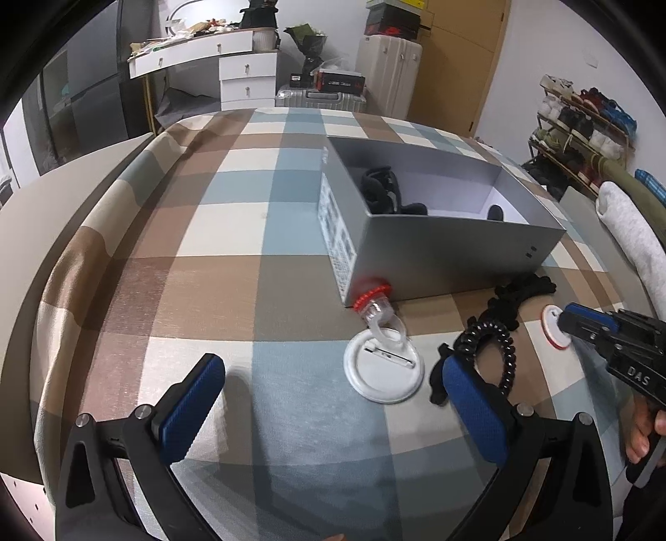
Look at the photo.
Input: Point to any table.
Output: x=233, y=233
Input: Point to a large white badge.
Output: x=383, y=366
